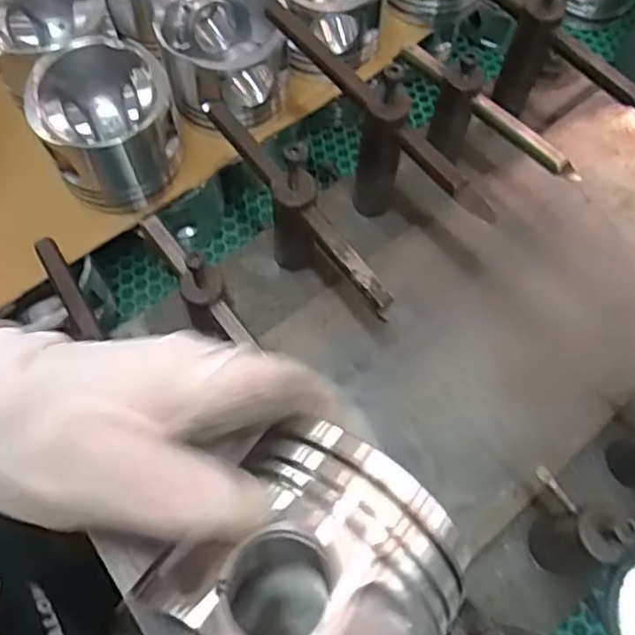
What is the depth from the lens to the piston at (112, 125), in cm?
42.1
